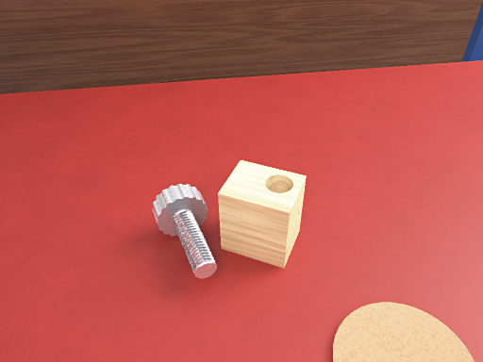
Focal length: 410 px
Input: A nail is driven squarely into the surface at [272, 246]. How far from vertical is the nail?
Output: 90 degrees
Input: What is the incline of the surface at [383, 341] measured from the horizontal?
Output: 0 degrees
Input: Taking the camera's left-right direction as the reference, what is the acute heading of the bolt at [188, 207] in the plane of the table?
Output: 68 degrees
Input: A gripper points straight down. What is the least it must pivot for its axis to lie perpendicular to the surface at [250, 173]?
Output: 0 degrees
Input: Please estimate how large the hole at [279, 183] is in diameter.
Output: 2.4 cm
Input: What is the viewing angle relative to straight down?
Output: 50 degrees
